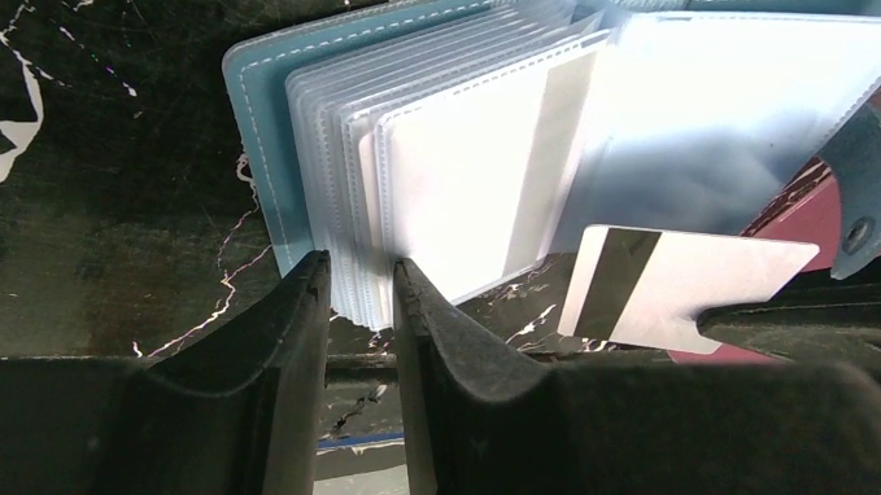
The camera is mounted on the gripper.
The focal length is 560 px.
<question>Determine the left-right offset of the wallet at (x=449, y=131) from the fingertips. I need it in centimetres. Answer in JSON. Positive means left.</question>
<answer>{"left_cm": -1.9}</answer>
